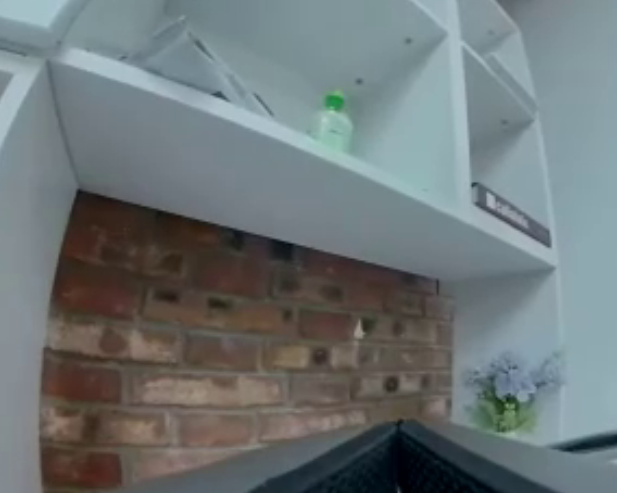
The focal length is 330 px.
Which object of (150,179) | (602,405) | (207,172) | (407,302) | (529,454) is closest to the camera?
(529,454)

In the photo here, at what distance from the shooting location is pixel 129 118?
0.244 metres

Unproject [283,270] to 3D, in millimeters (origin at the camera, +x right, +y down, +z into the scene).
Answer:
(-43, 40, 568)

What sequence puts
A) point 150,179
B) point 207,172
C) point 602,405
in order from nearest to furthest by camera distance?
point 207,172 → point 150,179 → point 602,405

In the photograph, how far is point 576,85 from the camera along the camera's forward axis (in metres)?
0.767

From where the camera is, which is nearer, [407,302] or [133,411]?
[133,411]

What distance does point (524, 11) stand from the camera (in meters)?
1.003

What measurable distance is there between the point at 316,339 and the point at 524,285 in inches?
15.93

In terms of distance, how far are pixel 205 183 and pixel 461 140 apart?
31.3 centimetres

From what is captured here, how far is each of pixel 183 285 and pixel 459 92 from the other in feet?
1.601

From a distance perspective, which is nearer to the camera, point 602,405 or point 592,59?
point 602,405

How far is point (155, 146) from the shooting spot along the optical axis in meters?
0.281

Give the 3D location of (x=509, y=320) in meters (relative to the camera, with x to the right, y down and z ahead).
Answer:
(0.378, 0.142, 0.533)

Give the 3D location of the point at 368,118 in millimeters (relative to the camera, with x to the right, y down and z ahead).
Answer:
(102, -237, 575)

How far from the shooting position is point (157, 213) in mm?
491

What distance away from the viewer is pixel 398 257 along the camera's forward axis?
0.522m

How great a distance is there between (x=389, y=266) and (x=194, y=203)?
1.139 ft

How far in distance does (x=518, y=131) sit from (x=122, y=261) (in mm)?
758

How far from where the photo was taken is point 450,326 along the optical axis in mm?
737

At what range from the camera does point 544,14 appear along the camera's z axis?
3.009 ft

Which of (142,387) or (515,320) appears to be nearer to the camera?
(142,387)

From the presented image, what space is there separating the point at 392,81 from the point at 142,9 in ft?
1.301

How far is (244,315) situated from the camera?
0.522 m
